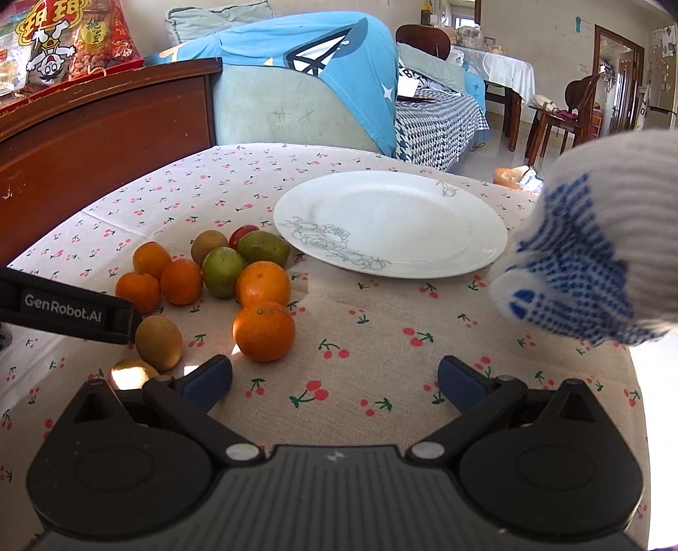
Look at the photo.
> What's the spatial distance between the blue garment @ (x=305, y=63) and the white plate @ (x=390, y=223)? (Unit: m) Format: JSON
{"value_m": 0.297}
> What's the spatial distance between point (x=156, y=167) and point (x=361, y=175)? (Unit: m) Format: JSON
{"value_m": 0.327}
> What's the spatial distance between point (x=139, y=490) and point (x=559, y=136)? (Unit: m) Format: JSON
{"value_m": 3.510}
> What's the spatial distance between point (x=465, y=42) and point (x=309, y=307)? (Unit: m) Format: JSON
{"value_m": 2.524}
